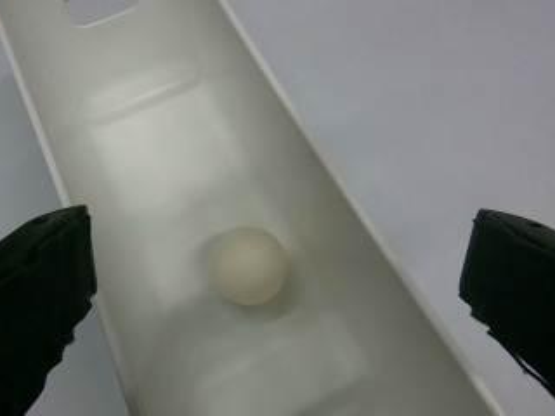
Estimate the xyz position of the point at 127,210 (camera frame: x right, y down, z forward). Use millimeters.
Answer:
(-93, 2, 225)

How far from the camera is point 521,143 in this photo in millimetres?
259

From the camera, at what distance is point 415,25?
29.1cm

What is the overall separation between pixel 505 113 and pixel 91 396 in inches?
12.31

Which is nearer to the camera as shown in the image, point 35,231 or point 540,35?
point 35,231

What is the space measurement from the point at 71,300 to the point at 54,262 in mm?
10

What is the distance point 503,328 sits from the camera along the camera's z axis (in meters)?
0.082

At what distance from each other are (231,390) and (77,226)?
153 mm

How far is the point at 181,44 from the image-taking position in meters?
0.246

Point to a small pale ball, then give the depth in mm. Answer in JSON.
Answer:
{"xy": [248, 266], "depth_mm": 191}

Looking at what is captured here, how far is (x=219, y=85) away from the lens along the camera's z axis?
0.785ft

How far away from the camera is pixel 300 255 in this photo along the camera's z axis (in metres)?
0.222

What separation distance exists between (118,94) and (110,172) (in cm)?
5.7

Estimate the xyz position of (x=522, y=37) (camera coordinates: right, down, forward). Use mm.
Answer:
(178, -125, 291)

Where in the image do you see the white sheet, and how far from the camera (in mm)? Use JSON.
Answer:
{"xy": [437, 104], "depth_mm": 267}

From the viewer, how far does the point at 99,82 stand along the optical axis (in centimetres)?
23.9

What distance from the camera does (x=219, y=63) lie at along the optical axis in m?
0.210

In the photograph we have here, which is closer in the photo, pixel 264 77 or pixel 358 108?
pixel 264 77

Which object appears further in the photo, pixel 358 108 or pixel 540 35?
pixel 540 35

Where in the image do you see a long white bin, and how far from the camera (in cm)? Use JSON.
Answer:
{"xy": [326, 174], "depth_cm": 14.2}
